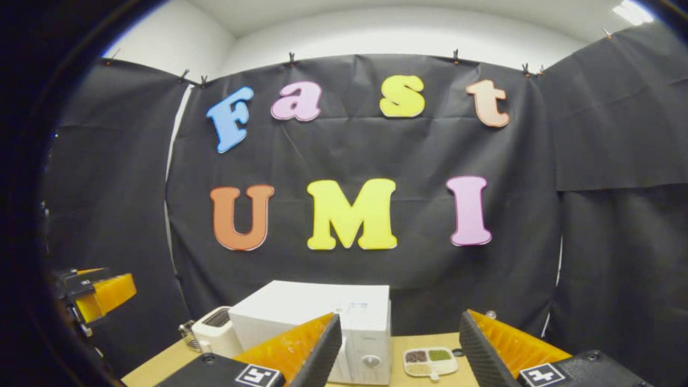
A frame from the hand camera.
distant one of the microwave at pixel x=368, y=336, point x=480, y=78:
point x=480, y=78
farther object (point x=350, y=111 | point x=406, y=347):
point x=350, y=111
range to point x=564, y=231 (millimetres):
733
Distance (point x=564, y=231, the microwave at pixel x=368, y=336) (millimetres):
1004
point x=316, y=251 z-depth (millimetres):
952
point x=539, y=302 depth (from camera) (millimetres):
732
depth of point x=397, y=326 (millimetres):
843
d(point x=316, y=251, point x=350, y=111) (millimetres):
684
